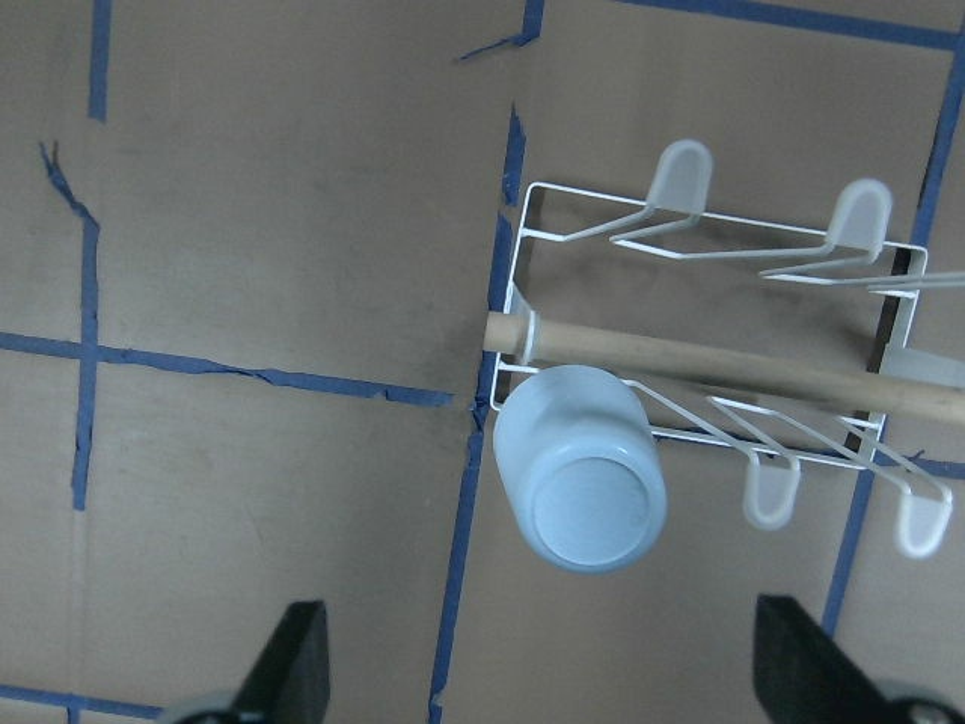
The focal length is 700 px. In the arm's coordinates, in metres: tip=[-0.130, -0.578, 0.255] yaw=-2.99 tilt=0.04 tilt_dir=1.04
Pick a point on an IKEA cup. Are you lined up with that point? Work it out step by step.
IKEA cup: at (575, 448)
Going straight down, the gripper lands at: (526, 484)
Offset right in the image ~ 0.018 m
Offset up in the image ~ 0.013 m
Image right, in the arm's axes = (cos(yaw), sin(yaw)) = (cos(-2.99), sin(-2.99)) = (-0.989, -0.151)
Image up, in the arm's axes = (-sin(yaw), cos(yaw)) = (0.151, -0.989)
Move = offset right * image right + offset up * image up = 0.018 * (-0.989, -0.151) + 0.013 * (0.151, -0.989) = (-0.016, -0.016) m
Goal = tip + move = (-0.130, -0.578) + (-0.016, -0.016) = (-0.146, -0.594) m
Length of the move = sqrt((-0.016)**2 + (-0.016)**2) = 0.023 m
Lined up (within 0.02 m)? 0.023 >= 0.02, so no
